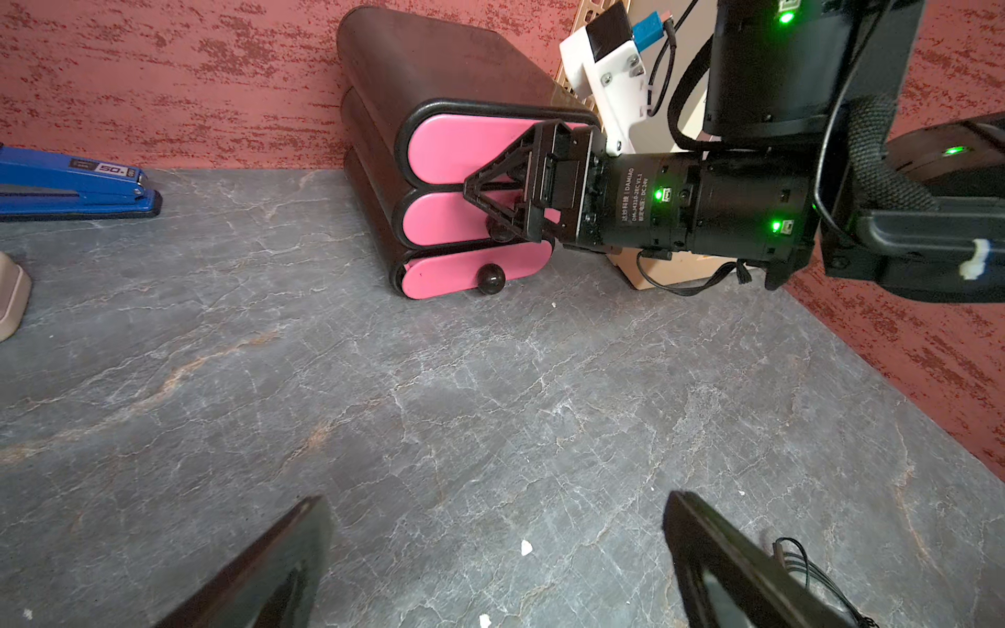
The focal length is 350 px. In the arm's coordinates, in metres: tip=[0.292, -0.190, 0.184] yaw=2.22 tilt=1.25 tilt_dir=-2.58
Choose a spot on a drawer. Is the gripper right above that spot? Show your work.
Drawer: at (435, 65)
Going straight down, the gripper lands at: (424, 605)
Error right in the image ≈ -0.056 m (as if seen from straight overhead; perspective puts the point's pixel right of the landing spot)
Error up in the image ≈ 0.295 m
Image right, in the arm's axes = (cos(yaw), sin(yaw)) = (cos(2.22), sin(2.22)) = (-0.605, 0.797)
Image up, in the arm's axes = (-sin(yaw), cos(yaw)) = (-0.797, -0.605)
Move = error right × image right + error up × image up = -0.056 × (-0.605, 0.797) + 0.295 × (-0.797, -0.605) = (-0.201, -0.223) m
Target = tip + move = (0.292, -0.190) + (-0.201, -0.223) = (0.091, -0.413) m
Distance to move = √((-0.201)² + (-0.223)²) = 0.300 m
Lined up (within 0.02 m)? 0.300 ≥ 0.02, so no
